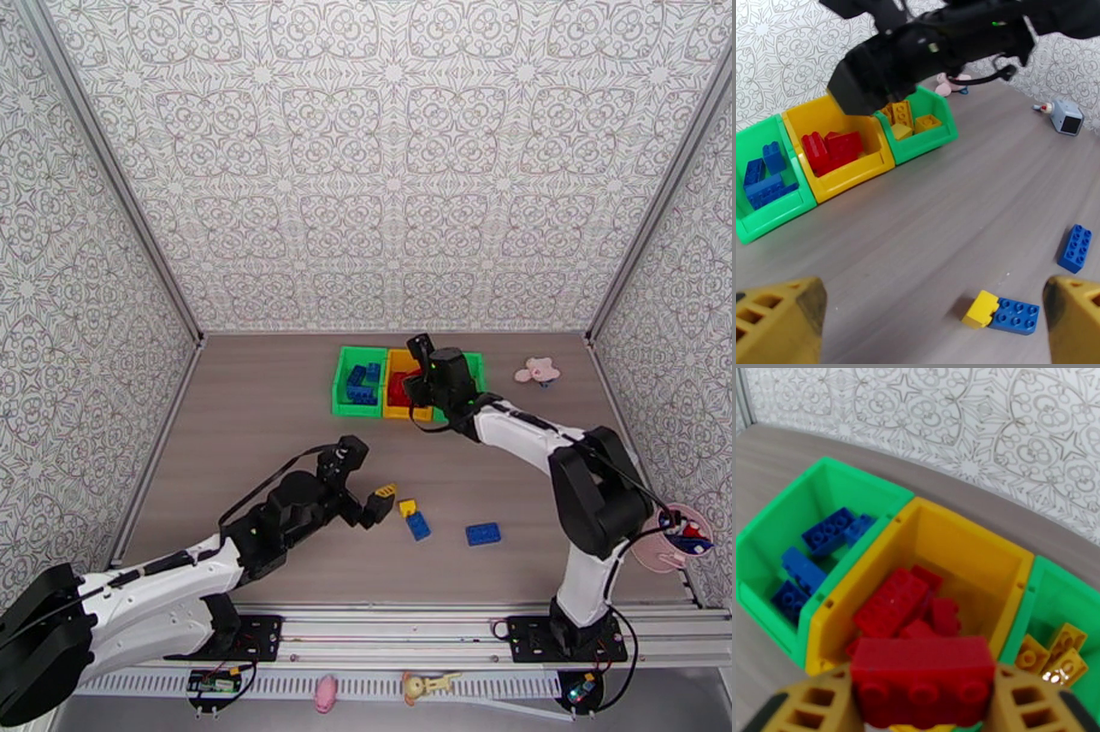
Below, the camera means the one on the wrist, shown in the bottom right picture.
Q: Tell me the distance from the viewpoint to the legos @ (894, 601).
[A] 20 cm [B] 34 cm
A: [A] 20 cm
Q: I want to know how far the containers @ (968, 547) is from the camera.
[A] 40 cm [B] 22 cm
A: [B] 22 cm
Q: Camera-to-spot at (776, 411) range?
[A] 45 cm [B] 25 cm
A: [A] 45 cm
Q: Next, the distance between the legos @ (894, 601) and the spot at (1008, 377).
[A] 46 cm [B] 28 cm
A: [B] 28 cm
